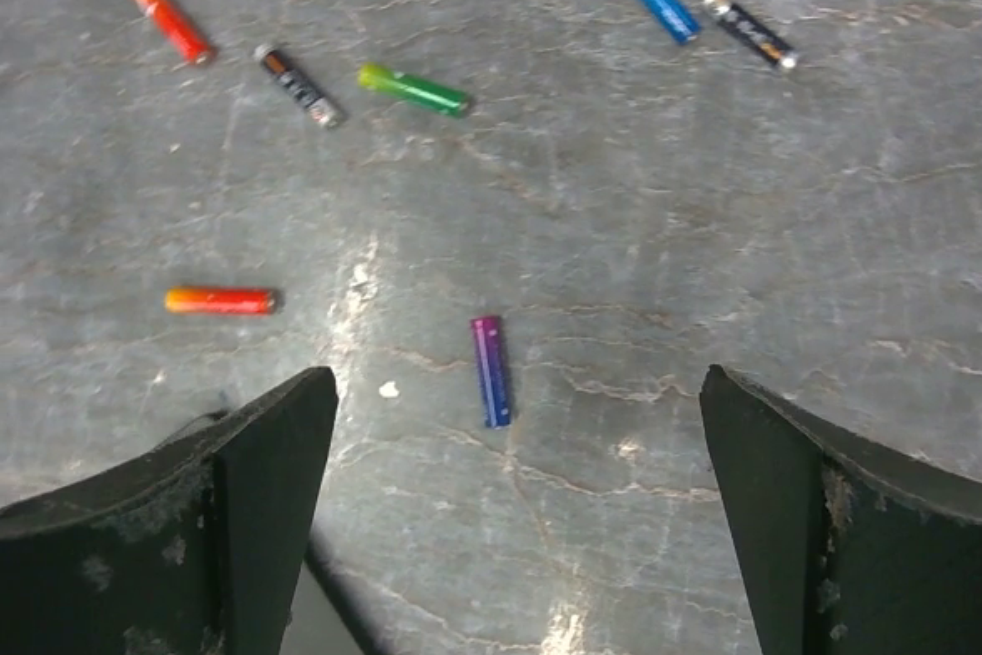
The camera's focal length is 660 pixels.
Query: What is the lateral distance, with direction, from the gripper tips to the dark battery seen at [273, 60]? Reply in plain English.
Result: 96 mm to the left, roughly.
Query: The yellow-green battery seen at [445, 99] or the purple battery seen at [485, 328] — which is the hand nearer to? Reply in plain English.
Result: Closer one's the purple battery.
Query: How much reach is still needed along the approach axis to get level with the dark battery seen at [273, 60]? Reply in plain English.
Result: 158 mm.
